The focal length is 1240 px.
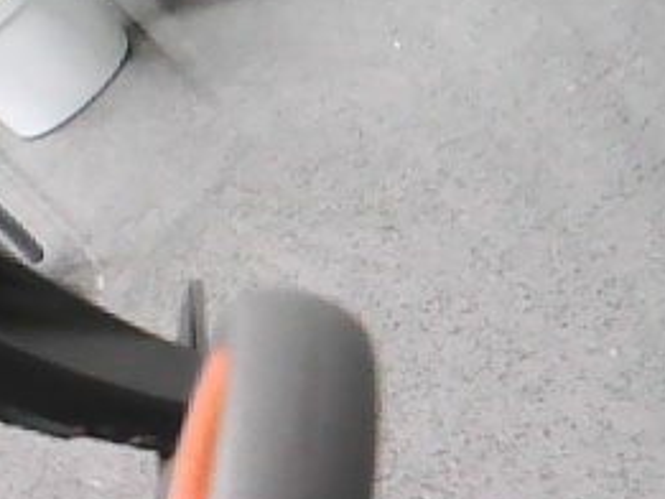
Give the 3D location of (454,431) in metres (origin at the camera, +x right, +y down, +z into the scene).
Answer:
(0.053, 0.079, 0.546)

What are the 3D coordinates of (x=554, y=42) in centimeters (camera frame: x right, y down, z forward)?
(12.4, -11.7, 73.2)

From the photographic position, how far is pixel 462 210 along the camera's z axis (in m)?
0.666

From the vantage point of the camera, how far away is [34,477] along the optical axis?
2.415ft

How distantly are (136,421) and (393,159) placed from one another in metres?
0.598

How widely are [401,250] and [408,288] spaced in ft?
0.112

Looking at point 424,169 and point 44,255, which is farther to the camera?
point 44,255

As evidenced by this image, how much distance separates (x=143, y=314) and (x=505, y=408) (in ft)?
1.066

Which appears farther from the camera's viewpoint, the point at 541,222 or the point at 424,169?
the point at 424,169

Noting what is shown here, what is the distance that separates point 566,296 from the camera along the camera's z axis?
1.865 feet

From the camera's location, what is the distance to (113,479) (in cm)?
68.2

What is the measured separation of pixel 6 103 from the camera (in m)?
1.121

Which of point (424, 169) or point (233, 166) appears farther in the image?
point (233, 166)

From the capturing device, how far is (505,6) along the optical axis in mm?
796

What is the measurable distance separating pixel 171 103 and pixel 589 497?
2.082 feet

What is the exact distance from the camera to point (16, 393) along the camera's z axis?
0.501 ft

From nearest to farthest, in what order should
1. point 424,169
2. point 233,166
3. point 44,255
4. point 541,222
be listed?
point 541,222 → point 424,169 → point 233,166 → point 44,255

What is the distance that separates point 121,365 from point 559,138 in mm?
525

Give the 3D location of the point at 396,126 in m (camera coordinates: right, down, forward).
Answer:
(0.038, -0.075, 0.772)

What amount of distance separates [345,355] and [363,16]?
0.852 m

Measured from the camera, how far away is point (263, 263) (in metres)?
0.753

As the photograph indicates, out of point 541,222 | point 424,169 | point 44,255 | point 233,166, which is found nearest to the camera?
point 541,222

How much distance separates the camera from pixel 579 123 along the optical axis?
0.659 m
